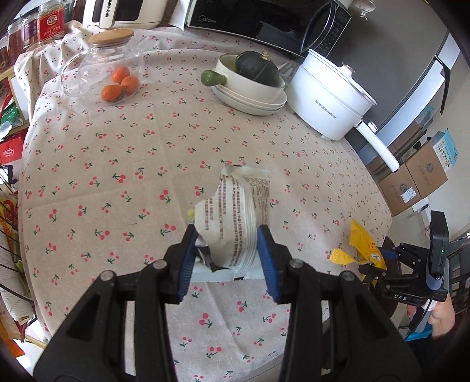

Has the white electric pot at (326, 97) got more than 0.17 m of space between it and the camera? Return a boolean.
true
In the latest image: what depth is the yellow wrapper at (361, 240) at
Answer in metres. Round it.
0.21 m
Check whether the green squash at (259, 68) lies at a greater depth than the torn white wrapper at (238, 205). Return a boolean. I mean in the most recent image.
true
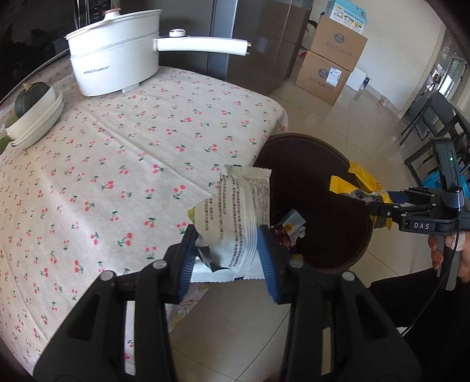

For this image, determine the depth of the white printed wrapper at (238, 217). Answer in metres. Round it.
0.12 m
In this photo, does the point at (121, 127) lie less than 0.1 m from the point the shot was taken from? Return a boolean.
false
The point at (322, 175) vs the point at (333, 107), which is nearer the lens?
the point at (322, 175)
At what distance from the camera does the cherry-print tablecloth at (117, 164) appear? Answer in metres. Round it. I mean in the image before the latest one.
0.21 m
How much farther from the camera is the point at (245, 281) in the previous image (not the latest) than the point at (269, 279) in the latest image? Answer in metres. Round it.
0.11 m
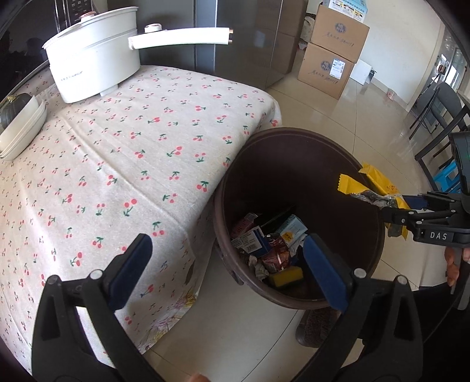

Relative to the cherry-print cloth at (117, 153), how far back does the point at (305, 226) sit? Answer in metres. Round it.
0.21 m
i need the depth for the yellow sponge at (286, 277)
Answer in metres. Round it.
0.32 m
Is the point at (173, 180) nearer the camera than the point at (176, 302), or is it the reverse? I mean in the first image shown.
the point at (176, 302)
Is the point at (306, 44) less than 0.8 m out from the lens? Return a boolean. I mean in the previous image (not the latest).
false
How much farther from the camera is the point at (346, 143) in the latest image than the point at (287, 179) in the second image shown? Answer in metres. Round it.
0.30 m
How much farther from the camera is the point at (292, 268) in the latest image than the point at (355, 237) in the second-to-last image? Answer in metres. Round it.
0.08 m
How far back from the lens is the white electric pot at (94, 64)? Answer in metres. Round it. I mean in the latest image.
0.21 m
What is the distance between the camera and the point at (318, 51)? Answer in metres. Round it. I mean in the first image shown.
0.40 m
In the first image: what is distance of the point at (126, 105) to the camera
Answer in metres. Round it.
0.26 m
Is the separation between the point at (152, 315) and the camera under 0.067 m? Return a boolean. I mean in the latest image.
false
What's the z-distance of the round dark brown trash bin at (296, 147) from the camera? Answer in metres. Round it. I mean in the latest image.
0.29 m
